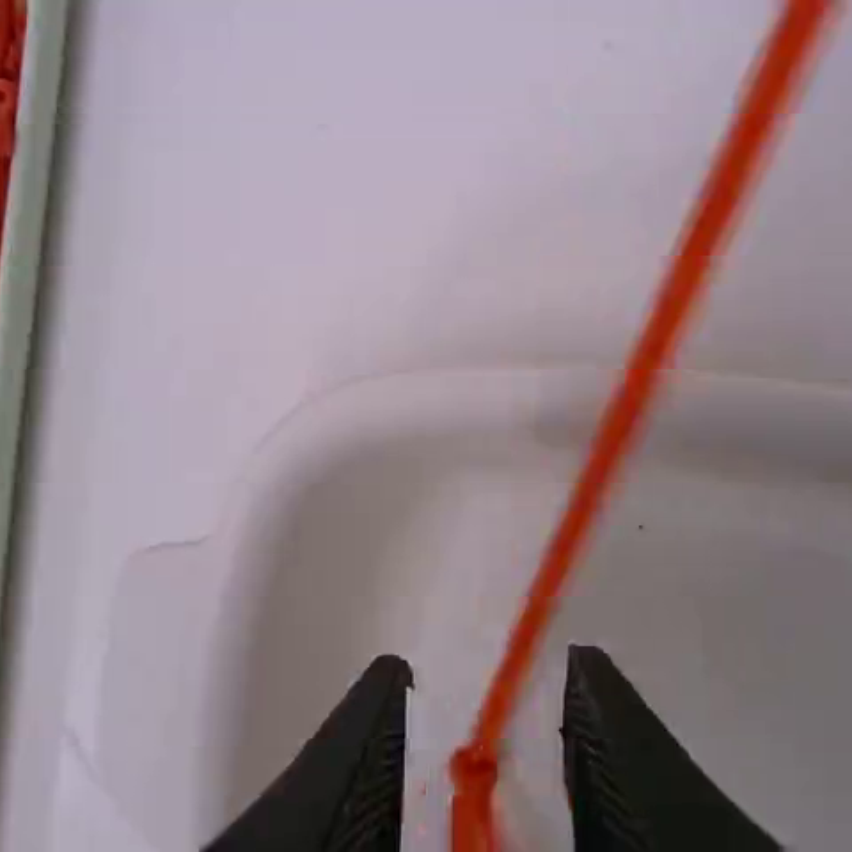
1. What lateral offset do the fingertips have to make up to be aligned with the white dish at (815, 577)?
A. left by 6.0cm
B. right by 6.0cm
B
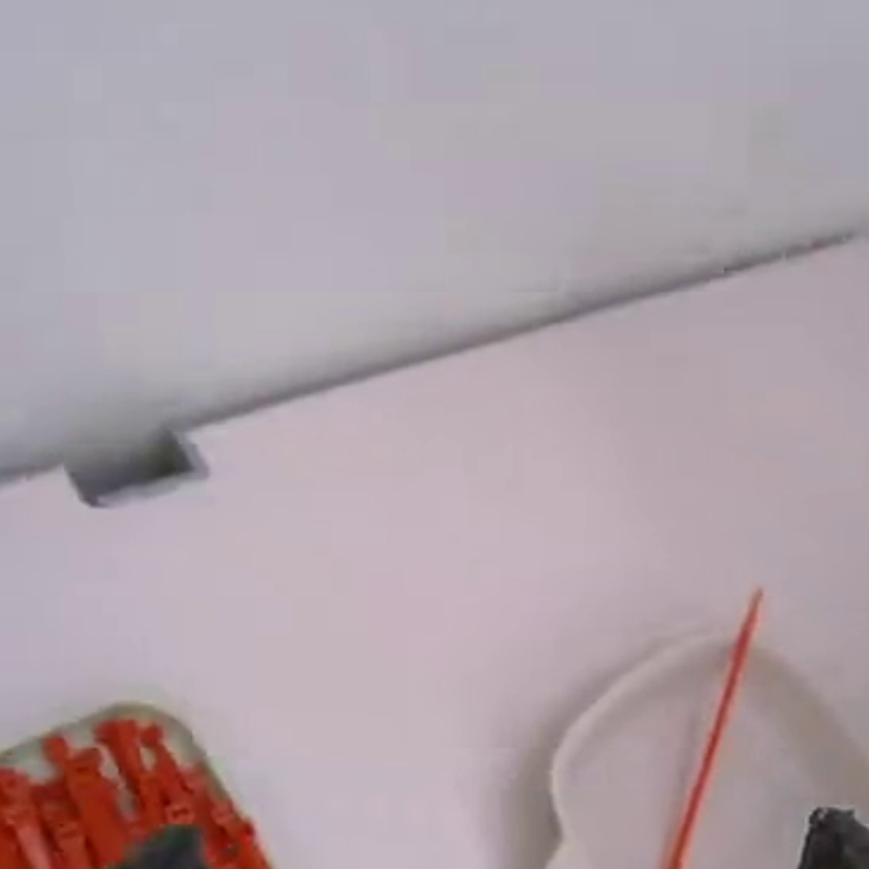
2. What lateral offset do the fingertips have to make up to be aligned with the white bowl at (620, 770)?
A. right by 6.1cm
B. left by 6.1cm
A
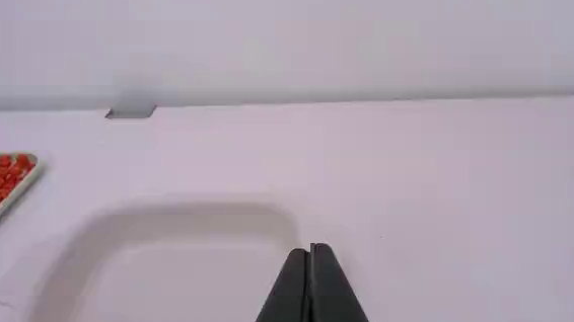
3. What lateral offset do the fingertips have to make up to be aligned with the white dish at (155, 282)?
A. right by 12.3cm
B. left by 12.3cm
B
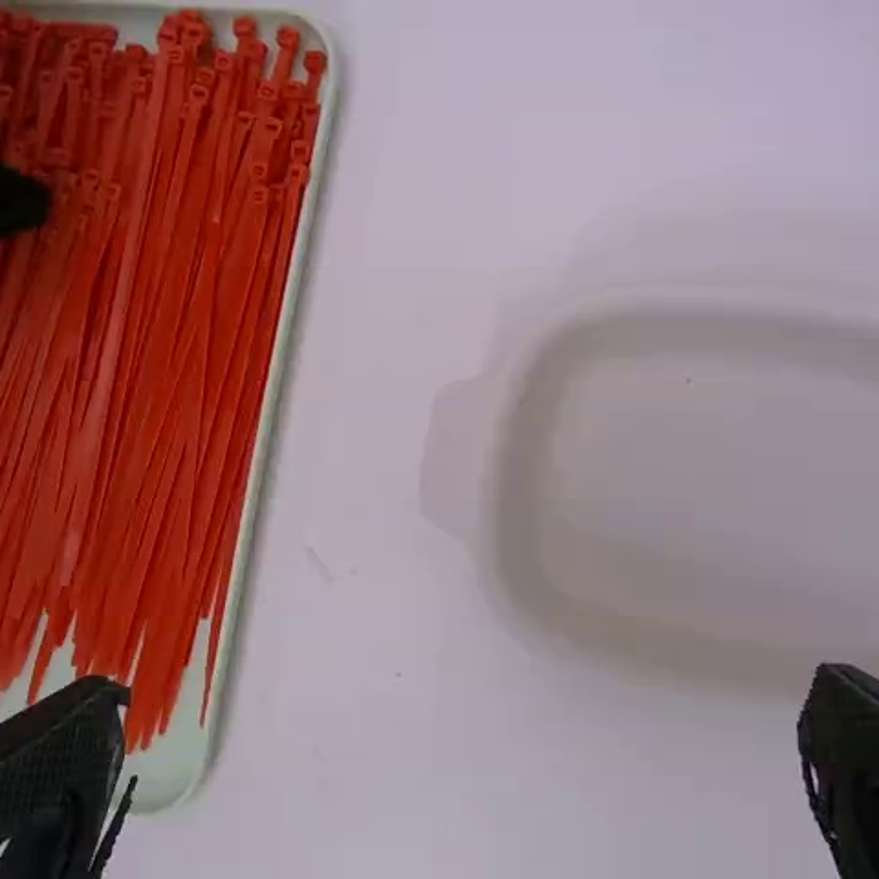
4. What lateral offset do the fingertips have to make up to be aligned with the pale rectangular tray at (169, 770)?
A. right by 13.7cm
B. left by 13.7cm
B
